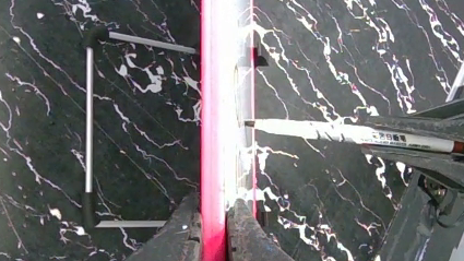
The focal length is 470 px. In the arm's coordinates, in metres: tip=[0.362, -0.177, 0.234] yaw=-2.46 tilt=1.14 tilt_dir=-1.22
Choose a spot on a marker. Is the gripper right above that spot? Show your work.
Marker: at (312, 130)
Where the gripper would land: (33, 214)
Offset right in the image ≈ 0.111 m
Offset up in the image ≈ 0.048 m
Image right, in the arm's axes = (cos(yaw), sin(yaw)) = (cos(-2.46), sin(-2.46)) = (-0.777, -0.630)
Image up, in the arm's axes = (-sin(yaw), cos(yaw)) = (0.630, -0.777)
Move = offset right · image right + offset up · image up = 0.111 · (-0.777, -0.630) + 0.048 · (0.630, -0.777) = (-0.056, -0.107) m
Target = tip + move = (0.362, -0.177) + (-0.056, -0.107) = (0.306, -0.284) m
Distance to move = √((-0.056)² + (-0.107)²) = 0.121 m
Lined up (within 0.02 m)? 0.121 ≥ 0.02, so no
